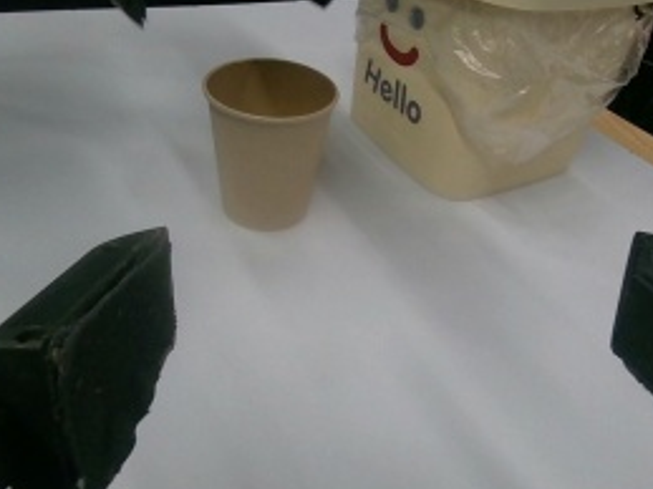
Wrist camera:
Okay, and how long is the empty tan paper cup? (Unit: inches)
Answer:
I'd put the empty tan paper cup at 4 in.
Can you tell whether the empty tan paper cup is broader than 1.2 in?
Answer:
yes
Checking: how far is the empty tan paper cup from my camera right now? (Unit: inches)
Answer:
The depth is 11 in.
